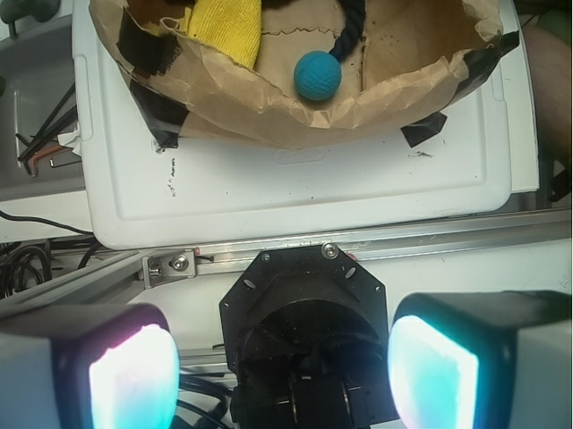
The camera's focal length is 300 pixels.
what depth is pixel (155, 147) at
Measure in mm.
About 268 millimeters.
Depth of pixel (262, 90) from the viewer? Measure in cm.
About 15.1 centimeters.
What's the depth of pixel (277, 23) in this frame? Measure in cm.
About 25.9 centimeters.
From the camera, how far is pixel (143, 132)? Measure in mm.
About 268 millimeters.
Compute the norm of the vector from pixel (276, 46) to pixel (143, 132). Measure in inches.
About 5.7 inches.
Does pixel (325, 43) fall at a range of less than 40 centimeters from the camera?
Yes.
